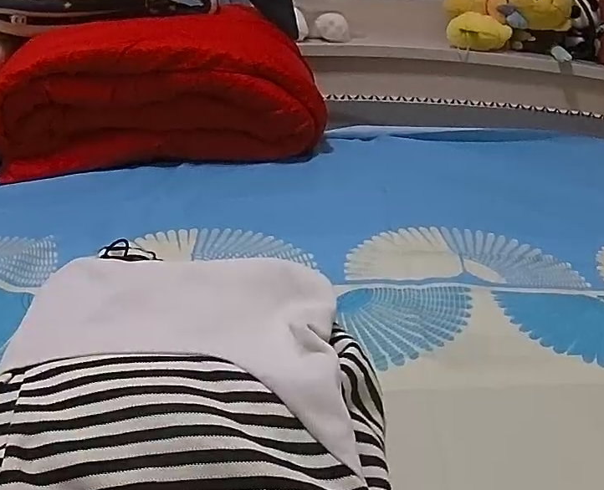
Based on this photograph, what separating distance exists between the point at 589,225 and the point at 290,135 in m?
0.507

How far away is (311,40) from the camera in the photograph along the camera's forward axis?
1522 millimetres

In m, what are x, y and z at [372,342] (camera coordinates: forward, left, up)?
(0.550, -0.063, -0.086)

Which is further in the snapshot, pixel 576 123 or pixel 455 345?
pixel 576 123

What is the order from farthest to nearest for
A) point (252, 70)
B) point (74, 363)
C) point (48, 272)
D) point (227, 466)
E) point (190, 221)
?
point (252, 70) > point (190, 221) > point (48, 272) > point (74, 363) > point (227, 466)

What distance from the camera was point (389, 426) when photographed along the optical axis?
0.442 metres

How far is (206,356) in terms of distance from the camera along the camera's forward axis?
38.6 centimetres

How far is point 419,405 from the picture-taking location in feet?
1.520

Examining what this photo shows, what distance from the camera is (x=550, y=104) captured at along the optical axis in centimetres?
152.2

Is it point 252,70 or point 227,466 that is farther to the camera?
point 252,70

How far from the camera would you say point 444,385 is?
488 millimetres

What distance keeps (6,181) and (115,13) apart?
36.1 centimetres

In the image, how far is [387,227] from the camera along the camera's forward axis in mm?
797

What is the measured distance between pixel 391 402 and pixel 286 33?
2.995 feet

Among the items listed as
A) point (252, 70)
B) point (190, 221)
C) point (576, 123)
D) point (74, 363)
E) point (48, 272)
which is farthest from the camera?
point (576, 123)

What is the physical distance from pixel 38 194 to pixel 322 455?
794 mm

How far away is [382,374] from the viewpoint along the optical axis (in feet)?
1.652

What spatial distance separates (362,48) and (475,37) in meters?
0.284

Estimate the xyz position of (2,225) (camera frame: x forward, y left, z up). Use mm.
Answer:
(857, 441, 44)

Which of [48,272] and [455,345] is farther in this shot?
[48,272]

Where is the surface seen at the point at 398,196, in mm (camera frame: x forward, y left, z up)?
(906, -140, 74)

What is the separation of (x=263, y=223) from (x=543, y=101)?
1.041m

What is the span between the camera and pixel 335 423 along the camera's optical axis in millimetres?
358
